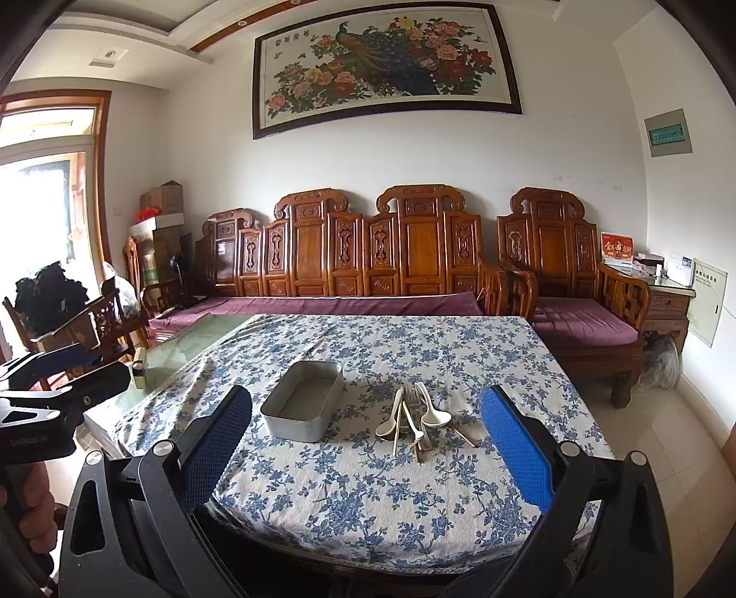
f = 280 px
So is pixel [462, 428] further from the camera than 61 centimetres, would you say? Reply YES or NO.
NO

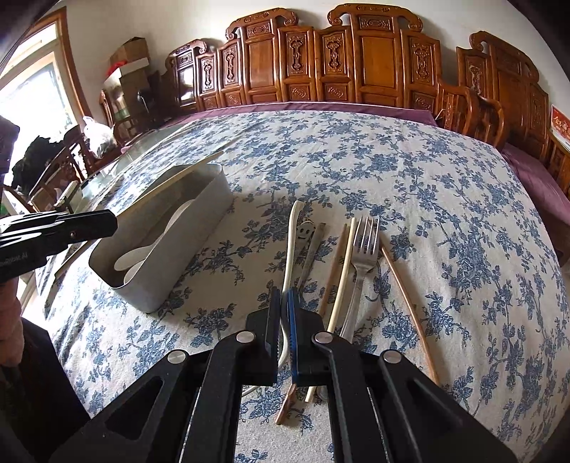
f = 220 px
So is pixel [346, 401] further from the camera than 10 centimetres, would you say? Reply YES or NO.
NO

